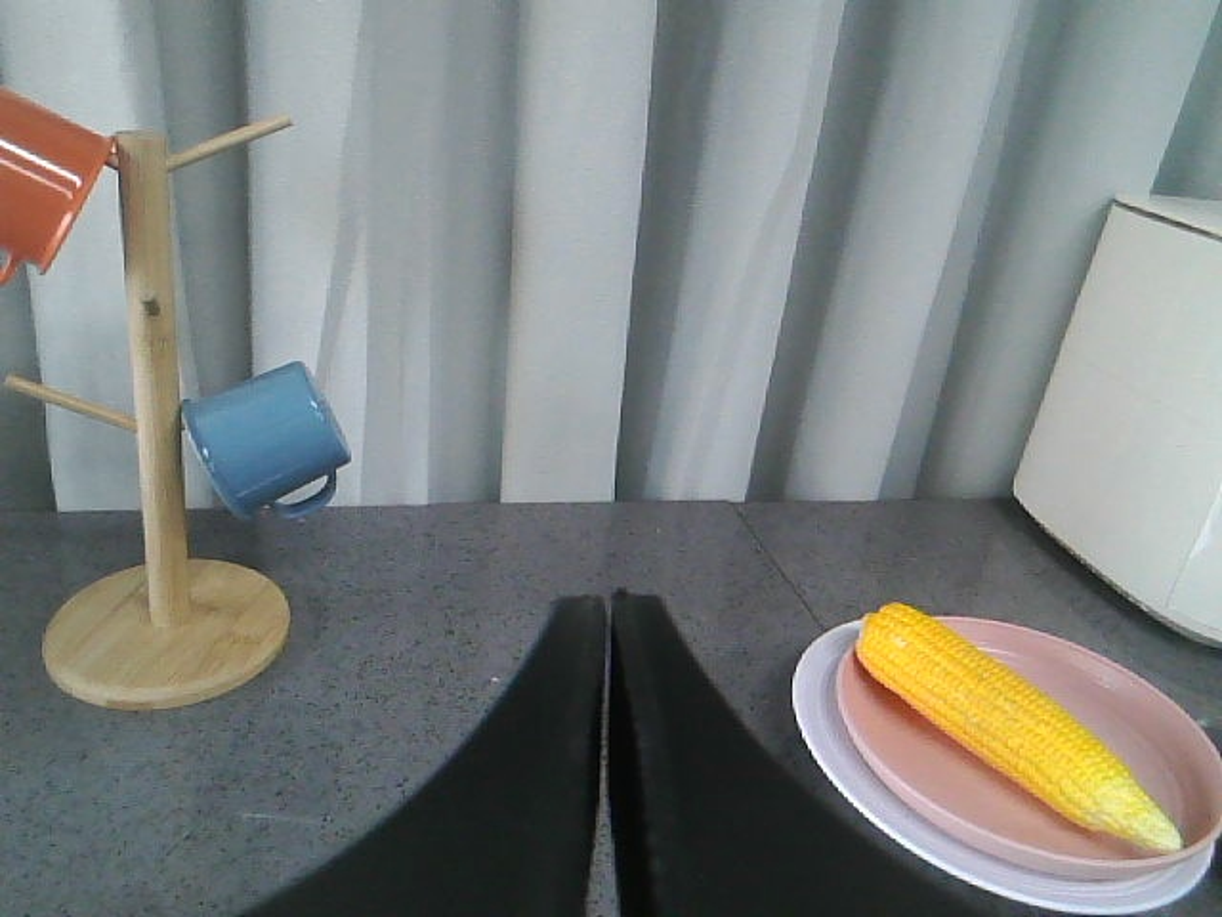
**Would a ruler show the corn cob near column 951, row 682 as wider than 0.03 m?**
Yep

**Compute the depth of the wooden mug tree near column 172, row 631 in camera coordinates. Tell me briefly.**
About 0.548 m from the camera.

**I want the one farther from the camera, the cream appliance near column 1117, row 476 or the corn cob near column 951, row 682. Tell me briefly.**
The cream appliance, by depth.

